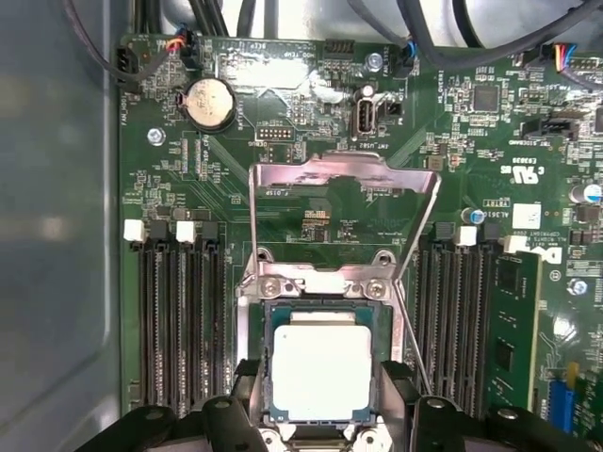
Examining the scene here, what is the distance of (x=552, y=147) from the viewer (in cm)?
17.1

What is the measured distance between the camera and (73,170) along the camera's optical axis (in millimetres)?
133

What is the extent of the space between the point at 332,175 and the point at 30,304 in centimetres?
12.0

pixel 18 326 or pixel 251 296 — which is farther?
pixel 251 296

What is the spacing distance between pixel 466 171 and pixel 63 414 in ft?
0.619

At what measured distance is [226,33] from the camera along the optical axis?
17.3 cm

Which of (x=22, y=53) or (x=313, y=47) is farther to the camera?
(x=313, y=47)

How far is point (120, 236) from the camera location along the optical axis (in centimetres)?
16.4

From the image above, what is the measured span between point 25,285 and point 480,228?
16.6cm

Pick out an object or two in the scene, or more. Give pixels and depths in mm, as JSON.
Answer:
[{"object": "cpu", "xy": [320, 362], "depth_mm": 164}, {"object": "motherboard", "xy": [189, 179], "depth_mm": 165}]

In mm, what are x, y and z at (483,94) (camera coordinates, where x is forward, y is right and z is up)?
(168, 83, 62)

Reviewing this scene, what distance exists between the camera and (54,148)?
12.1cm

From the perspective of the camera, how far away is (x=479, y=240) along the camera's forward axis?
15.7 centimetres

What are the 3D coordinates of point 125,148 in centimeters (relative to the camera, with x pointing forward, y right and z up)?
(16.2, -7.7, 3.6)

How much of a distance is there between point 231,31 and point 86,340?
5.87 inches

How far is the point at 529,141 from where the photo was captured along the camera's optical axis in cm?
17.0

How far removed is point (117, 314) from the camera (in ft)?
0.540

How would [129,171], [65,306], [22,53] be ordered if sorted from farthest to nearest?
[129,171]
[65,306]
[22,53]
